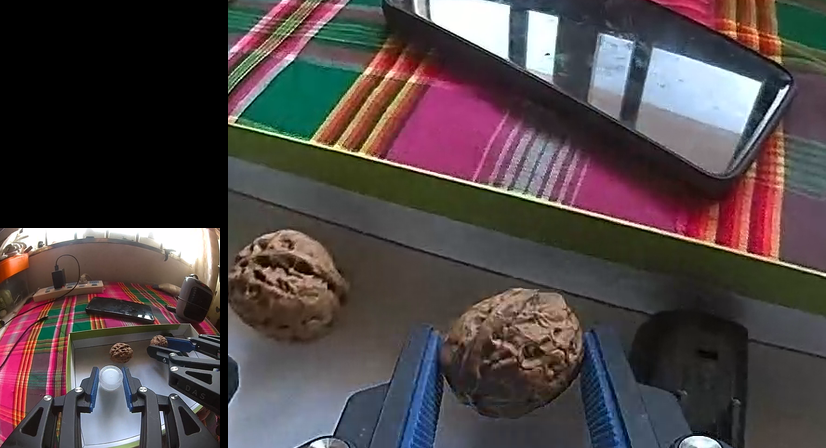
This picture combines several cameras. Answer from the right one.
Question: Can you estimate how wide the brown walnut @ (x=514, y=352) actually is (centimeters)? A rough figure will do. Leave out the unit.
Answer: 3

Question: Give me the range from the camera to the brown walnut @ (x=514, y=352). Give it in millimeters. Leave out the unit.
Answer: 107

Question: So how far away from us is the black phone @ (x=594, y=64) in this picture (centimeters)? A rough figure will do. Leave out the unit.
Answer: 20

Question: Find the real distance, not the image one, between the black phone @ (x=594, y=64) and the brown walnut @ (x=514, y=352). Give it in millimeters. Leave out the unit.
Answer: 122

